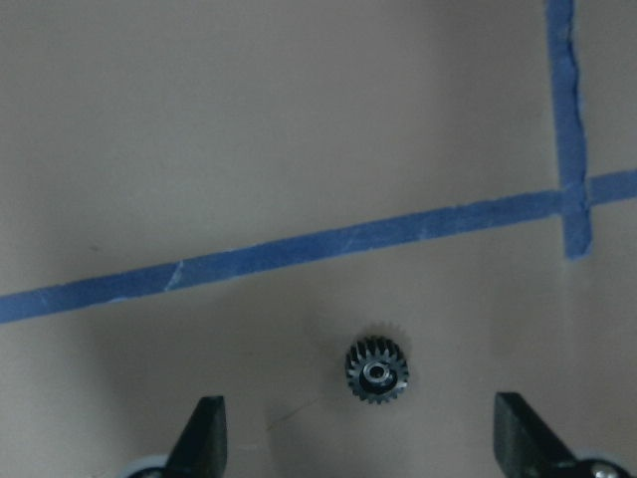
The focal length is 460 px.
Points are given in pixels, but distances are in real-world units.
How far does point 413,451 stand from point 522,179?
0.365 ft

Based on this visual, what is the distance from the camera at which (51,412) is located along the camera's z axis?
0.572 ft

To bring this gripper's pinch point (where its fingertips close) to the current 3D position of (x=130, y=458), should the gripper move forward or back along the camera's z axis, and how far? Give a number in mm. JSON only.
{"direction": "forward", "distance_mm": 19}

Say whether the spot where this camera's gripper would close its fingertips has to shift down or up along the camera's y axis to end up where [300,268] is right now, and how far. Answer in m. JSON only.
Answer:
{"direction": "up", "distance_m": 0.048}

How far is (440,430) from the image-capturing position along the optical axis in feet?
0.59

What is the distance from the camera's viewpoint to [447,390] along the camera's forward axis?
175 mm

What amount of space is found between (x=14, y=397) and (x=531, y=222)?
0.20 m

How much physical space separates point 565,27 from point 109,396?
203 mm

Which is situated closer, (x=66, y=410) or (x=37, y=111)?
(x=37, y=111)

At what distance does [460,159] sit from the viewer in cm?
15.3

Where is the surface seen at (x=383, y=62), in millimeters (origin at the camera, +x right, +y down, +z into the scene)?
(19, -56, 146)

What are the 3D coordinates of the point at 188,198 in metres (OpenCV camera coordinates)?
(-0.045, -0.013, 0.155)

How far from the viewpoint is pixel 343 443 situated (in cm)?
17.9

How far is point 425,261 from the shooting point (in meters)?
0.16

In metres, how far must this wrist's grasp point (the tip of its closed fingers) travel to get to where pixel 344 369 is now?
0.01

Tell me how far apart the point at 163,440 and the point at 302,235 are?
98 mm

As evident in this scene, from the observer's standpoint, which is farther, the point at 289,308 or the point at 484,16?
the point at 289,308

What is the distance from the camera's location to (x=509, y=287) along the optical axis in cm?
16.5

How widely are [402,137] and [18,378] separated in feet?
0.54

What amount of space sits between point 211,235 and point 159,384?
2.43 inches

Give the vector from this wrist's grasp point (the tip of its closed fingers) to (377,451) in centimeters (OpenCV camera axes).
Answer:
(1.0, 2.5, 2.0)

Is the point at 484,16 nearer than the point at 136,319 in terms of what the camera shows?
Yes

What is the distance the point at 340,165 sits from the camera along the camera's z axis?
15.3cm

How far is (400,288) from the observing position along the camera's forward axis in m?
0.16

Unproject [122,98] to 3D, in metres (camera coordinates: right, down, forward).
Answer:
(-0.064, -0.045, 0.147)
